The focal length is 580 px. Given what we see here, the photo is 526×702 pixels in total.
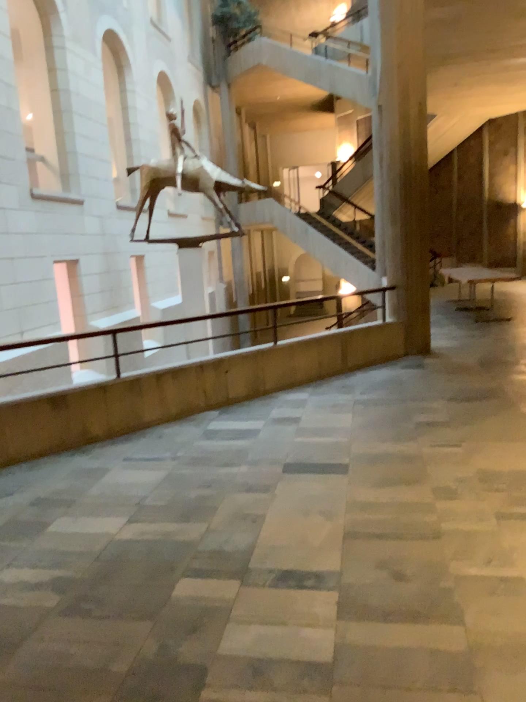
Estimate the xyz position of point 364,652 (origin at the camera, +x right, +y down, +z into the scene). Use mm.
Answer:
(378, 1145, 2186)

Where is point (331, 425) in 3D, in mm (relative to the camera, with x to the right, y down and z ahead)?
(565, 638, 4859)

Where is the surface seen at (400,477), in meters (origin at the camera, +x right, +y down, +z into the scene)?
(0.88, 0.83, 3.75)

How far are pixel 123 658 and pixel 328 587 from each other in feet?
3.03

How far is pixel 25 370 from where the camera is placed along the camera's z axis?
4.73 meters

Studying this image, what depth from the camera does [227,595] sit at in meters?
2.59

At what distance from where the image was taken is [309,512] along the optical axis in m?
3.35

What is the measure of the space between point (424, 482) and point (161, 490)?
1.68 m

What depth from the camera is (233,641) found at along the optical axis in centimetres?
229

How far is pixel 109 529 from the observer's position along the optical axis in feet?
10.8

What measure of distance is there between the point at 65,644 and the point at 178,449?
7.32 ft

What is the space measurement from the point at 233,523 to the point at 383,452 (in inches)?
55.4

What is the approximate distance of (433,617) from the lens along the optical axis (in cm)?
236

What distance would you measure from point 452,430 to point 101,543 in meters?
2.76

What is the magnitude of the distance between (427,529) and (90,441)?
2.96 m

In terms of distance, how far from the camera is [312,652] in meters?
2.20

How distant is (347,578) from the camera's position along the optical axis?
2.67 metres

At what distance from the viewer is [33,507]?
12.0ft
